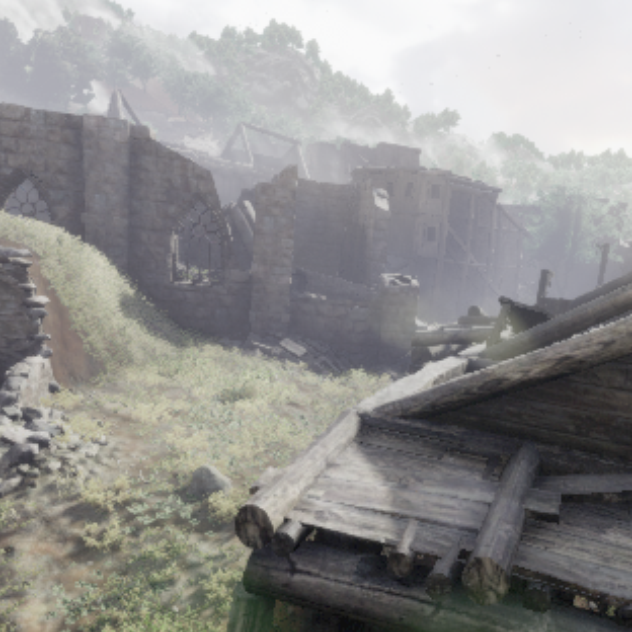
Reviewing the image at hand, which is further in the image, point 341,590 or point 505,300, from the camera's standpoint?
point 505,300

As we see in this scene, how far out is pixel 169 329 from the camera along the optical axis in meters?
21.5

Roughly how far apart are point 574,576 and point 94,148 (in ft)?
70.5

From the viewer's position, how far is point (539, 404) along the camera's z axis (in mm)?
6978

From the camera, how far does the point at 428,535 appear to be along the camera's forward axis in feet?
18.8

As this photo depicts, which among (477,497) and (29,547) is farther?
(29,547)

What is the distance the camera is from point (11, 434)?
12.7m

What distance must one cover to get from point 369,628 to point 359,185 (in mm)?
31844

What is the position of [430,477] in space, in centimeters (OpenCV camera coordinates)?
(122, 171, 663)

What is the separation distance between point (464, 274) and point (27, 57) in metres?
66.5

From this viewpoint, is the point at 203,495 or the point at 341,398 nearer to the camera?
the point at 203,495

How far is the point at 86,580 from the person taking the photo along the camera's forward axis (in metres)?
10.1

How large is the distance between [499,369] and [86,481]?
830 cm

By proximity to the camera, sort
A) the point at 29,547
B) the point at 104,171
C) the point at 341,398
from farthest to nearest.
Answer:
the point at 104,171 → the point at 341,398 → the point at 29,547

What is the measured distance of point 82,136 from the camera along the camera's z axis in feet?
76.6

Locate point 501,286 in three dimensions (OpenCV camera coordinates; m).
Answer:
(14.28, -2.21, 48.54)

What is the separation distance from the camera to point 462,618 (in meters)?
5.12

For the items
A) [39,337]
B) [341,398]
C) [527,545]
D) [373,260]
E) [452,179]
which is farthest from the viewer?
[452,179]

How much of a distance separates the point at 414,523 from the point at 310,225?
125 ft

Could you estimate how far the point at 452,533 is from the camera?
5748 mm

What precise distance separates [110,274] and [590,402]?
16351 mm

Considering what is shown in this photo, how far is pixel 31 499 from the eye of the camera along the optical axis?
37.8 ft

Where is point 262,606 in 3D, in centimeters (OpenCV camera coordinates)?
(-50, 280, 611)
